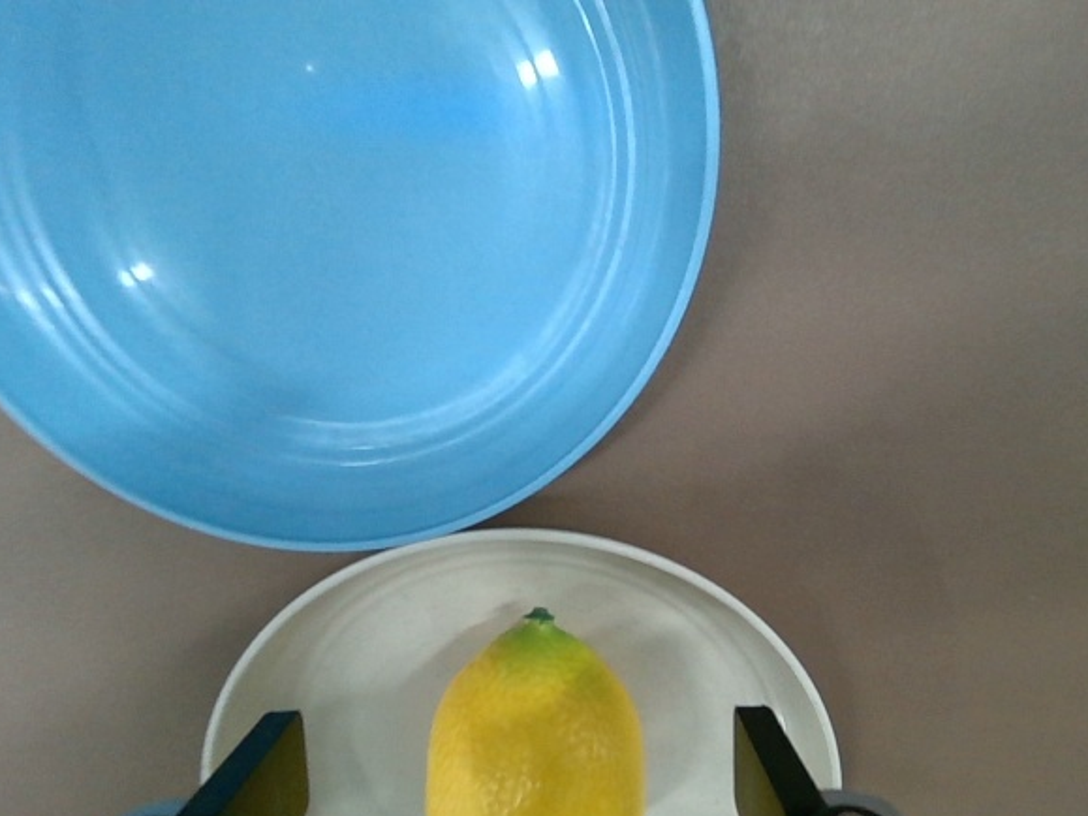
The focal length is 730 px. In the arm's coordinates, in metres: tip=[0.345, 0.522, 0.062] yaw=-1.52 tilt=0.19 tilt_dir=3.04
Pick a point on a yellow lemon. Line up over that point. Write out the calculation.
Yellow lemon: pixel (538, 771)
Going straight down, the gripper lands at: (530, 657)
Error right in the image ≈ 0.003 m
Error up in the image ≈ -0.018 m
Image right, in the arm's axes = (cos(yaw), sin(yaw)) = (cos(-1.52), sin(-1.52)) = (0.051, -0.999)
Image up, in the arm's axes = (-sin(yaw), cos(yaw)) = (0.999, 0.051)
Move = error right · image right + error up · image up = 0.003 · (0.051, -0.999) + (-0.018) · (0.999, 0.051) = (-0.018, -0.004) m
Target = tip + move = (0.345, 0.522) + (-0.018, -0.004) = (0.327, 0.518) m
Distance to move = √((-0.018)² + (-0.004)²) = 0.018 m
Lined up already (within 0.02 m)? 0.018 < 0.02, so yes
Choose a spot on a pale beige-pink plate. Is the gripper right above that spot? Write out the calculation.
Pale beige-pink plate: pixel (339, 640)
Going straight down, the gripper lands at: (530, 657)
Error right in the image ≈ -0.059 m
Error up in the image ≈ -0.011 m (measured in the arm's xy plane; from this camera angle, the point appears above the landing spot)
Image right, in the arm's axes = (cos(yaw), sin(yaw)) = (cos(-1.52), sin(-1.52)) = (0.051, -0.999)
Image up, in the arm's axes = (-sin(yaw), cos(yaw)) = (0.999, 0.051)
Move = error right · image right + error up · image up = -0.059 · (0.051, -0.999) + (-0.011) · (0.999, 0.051) = (-0.014, 0.058) m
Target = tip + move = (0.345, 0.522) + (-0.014, 0.058) = (0.331, 0.580) m
Distance to move = √((-0.014)² + 0.058²) = 0.060 m
Lined up (within 0.02 m)? 0.060 ≥ 0.02, so no
